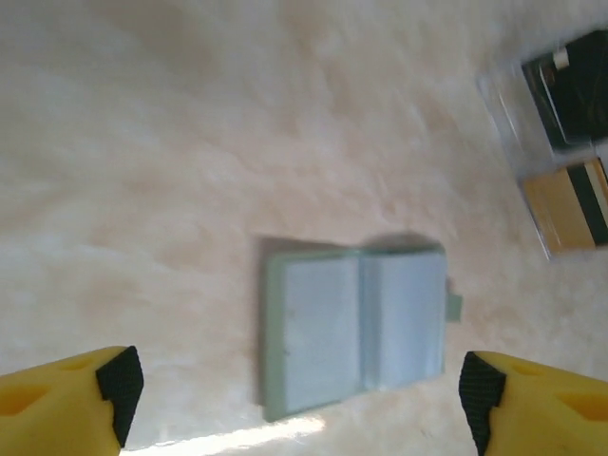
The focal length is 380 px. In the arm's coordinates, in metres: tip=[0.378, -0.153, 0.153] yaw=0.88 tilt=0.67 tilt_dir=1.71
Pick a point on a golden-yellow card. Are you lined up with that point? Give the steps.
Golden-yellow card: at (568, 204)
Going straight down, the gripper lands at: (186, 294)
Error right in the image ≈ 0.311 m
Error up in the image ≈ 0.062 m
Image right, in the arm's axes = (cos(yaw), sin(yaw)) = (cos(0.88), sin(0.88)) = (0.637, 0.771)
Image up, in the arm's axes = (-sin(yaw), cos(yaw)) = (-0.771, 0.637)
Move = error right × image right + error up × image up = 0.311 × (0.637, 0.771) + 0.062 × (-0.771, 0.637) = (0.150, 0.279) m
Goal = tip + move = (0.378, -0.153) + (0.150, 0.279) = (0.528, 0.126) m
Distance to move = √(0.150² + 0.279²) = 0.317 m
Lined up (within 0.02 m)? 0.317 ≥ 0.02, so no
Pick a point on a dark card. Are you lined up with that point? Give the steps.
Dark card: at (569, 91)
Going straight down, the gripper lands at: (186, 294)
Error right in the image ≈ 0.273 m
Error up in the image ≈ 0.147 m
Image right, in the arm's axes = (cos(yaw), sin(yaw)) = (cos(0.88), sin(0.88)) = (0.637, 0.771)
Image up, in the arm's axes = (-sin(yaw), cos(yaw)) = (-0.771, 0.637)
Move = error right × image right + error up × image up = 0.273 × (0.637, 0.771) + 0.147 × (-0.771, 0.637) = (0.061, 0.304) m
Goal = tip + move = (0.378, -0.153) + (0.061, 0.304) = (0.439, 0.151) m
Distance to move = √(0.061² + 0.304²) = 0.310 m
Lined up (within 0.02 m)? 0.310 ≥ 0.02, so no
